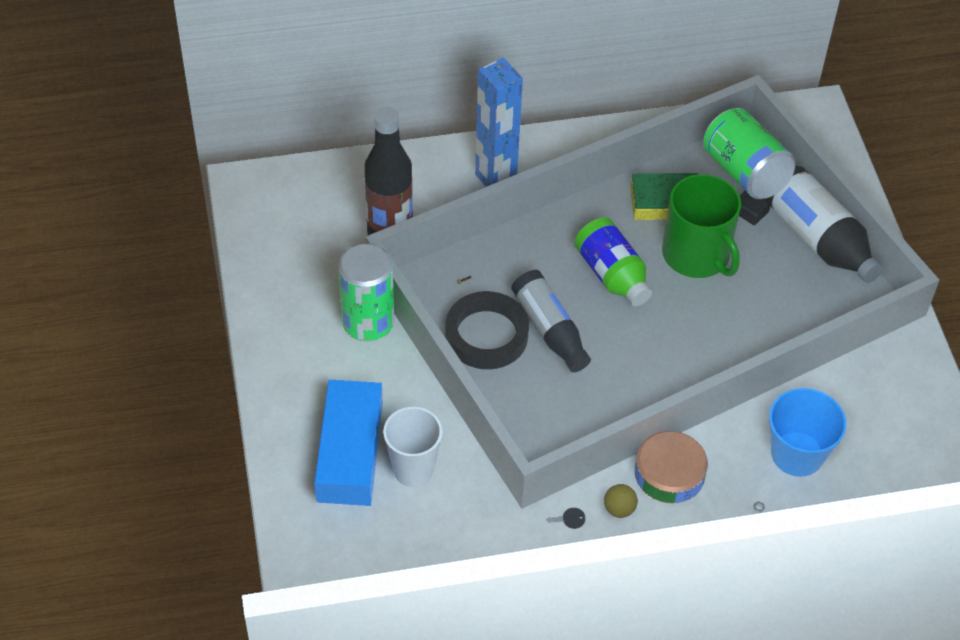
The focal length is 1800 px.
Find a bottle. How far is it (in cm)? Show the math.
Location: (825, 225)
Edge pixels: (786, 186), (877, 277)
Size in the image = sqrt((877 - 786)**2 + (277 - 186)**2) = 129 px
Real size ~ 17.1 cm
Depth = focal length * real size / size in the image = 1800 * 17.1 / 129 = 238.6 cm
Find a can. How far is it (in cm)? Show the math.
Location: (366, 292)
Edge pixels: (340, 293), (393, 291)
Size in the image = sqrt((393 - 340)**2 + (293 - 291)**2) = 53 px
Real size ~ 6.5 cm
Depth = focal length * real size / size in the image = 1800 * 6.5 / 53 = 220.8 cm
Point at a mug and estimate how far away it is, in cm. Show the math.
Location: (702, 243)
Edge pixels: (700, 277), (702, 174)
Size in the image = sqrt((702 - 700)**2 + (277 - 174)**2) = 103 px
Real size ~ 13.3 cm
Depth = focal length * real size / size in the image = 1800 * 13.3 / 103 = 232.4 cm
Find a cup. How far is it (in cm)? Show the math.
Location: (413, 444)
Edge pixels: (413, 407), (413, 486)
Size in the image = 486 - 407 = 79 px
Real size ~ 9.5 cm
Depth = focal length * real size / size in the image = 1800 * 9.5 / 79 = 216.5 cm
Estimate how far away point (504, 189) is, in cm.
232.6
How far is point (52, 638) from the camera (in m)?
2.747
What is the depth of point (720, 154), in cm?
233.5
